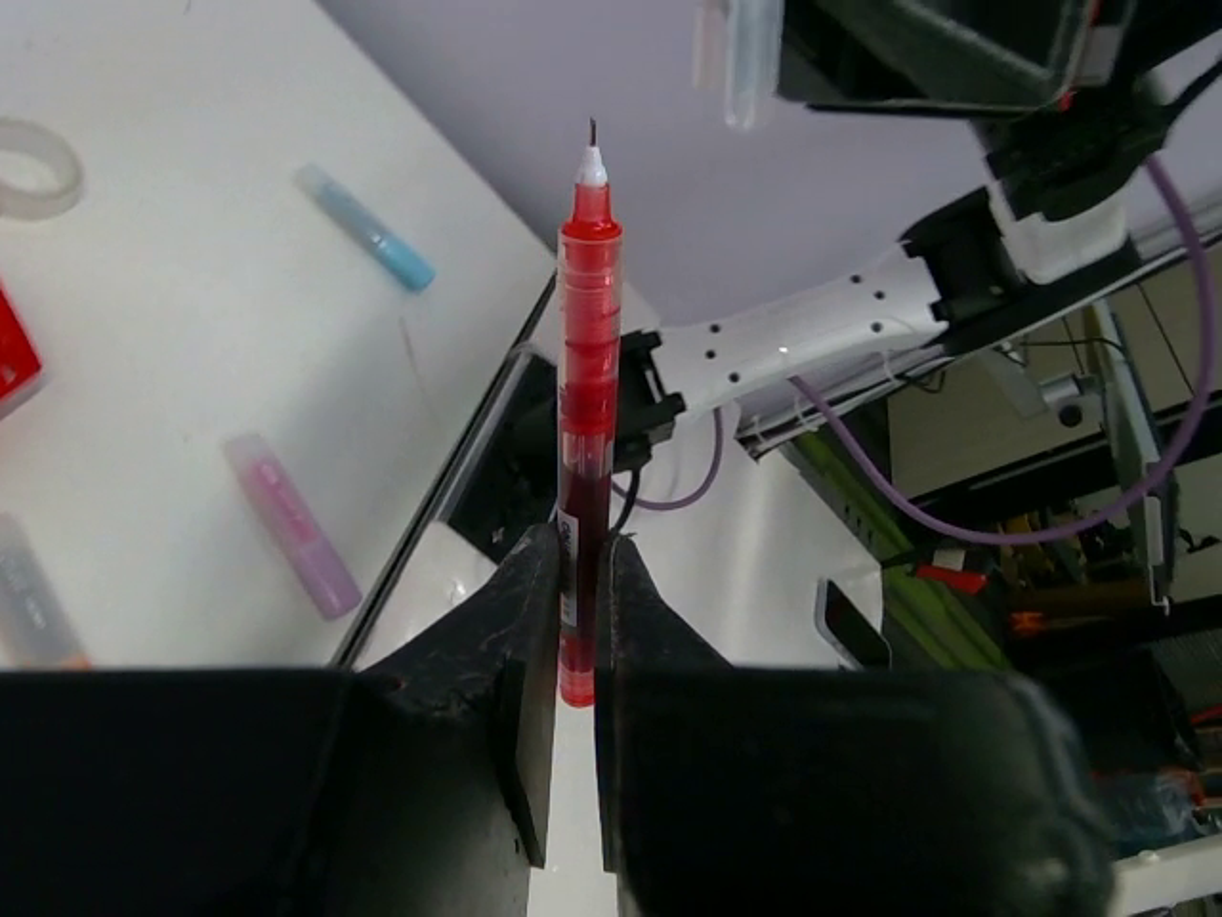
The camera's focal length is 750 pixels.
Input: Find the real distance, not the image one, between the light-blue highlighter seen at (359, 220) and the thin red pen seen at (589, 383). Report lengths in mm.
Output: 503 mm
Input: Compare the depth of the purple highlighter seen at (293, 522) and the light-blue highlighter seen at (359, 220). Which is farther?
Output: The light-blue highlighter
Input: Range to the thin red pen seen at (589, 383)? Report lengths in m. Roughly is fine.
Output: 0.12 m
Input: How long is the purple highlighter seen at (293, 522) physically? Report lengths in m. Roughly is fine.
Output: 0.12 m
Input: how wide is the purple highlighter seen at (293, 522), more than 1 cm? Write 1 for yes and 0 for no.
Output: 1
